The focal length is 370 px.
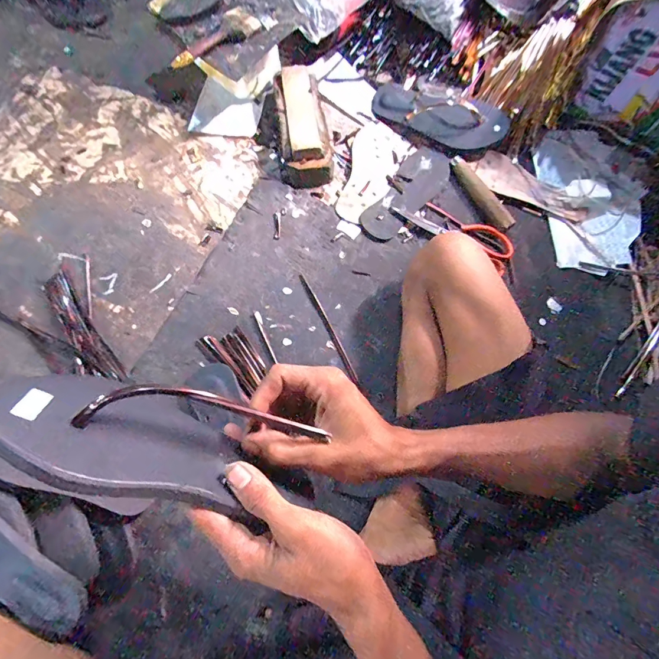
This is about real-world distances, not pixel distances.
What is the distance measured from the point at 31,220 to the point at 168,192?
0.231 meters

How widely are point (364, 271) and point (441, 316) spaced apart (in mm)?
177

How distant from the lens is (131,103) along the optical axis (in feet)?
2.314

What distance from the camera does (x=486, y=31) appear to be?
687mm

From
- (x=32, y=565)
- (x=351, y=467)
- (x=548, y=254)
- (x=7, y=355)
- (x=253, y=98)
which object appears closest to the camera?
(x=351, y=467)

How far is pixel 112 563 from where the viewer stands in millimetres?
449

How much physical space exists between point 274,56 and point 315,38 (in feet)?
0.267

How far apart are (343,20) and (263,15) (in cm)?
15.1

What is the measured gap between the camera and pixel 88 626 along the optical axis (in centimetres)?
41.3

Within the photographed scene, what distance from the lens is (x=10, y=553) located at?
1.405 feet

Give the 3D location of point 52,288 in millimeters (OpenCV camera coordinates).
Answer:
(-443, -66, 593)

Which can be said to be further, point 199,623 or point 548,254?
point 548,254

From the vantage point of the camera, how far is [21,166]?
661 mm

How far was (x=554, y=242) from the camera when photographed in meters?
0.650

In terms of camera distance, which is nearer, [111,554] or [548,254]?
[111,554]

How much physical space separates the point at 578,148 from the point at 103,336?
91.3cm

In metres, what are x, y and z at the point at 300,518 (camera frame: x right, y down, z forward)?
(-0.020, 0.129, 0.253)

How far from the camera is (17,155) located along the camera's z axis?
66.8cm

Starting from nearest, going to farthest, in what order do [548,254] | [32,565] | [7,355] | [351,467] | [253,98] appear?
1. [351,467]
2. [32,565]
3. [7,355]
4. [548,254]
5. [253,98]

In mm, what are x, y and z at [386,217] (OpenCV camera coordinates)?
(100, -196, 649)

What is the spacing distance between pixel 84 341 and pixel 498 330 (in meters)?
0.600

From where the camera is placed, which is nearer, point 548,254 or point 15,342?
point 15,342

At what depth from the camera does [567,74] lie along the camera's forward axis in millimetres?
649
